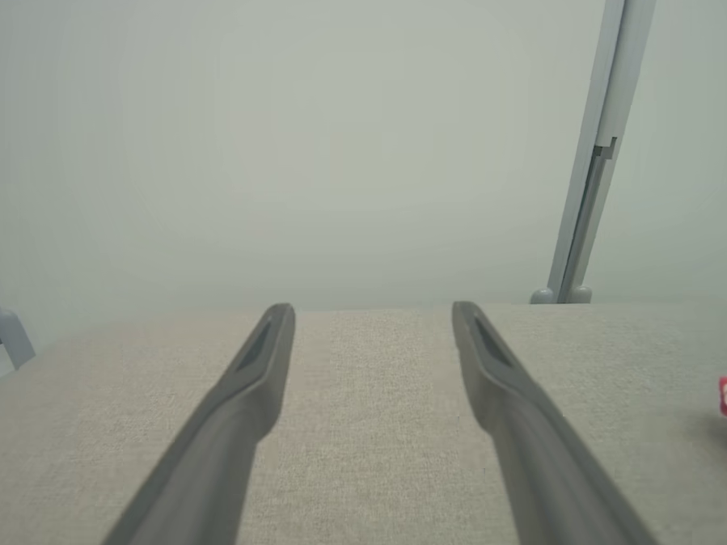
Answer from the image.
> What is the distance between the camera and the point at (x=343, y=257)? No need to be exact.
26 inches.
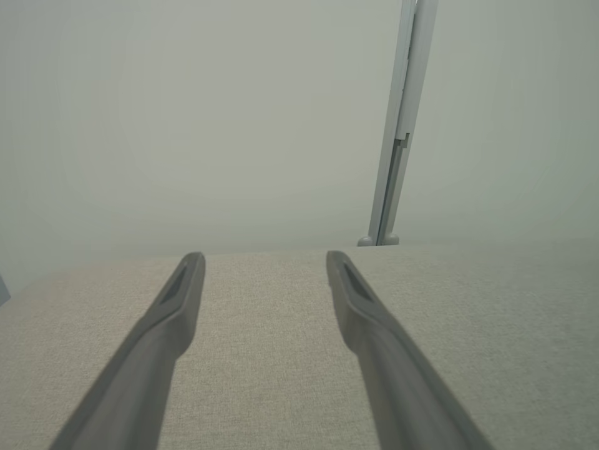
> What is the distance between the camera and the point at (x=534, y=191)? No need to be exact.
34 inches.
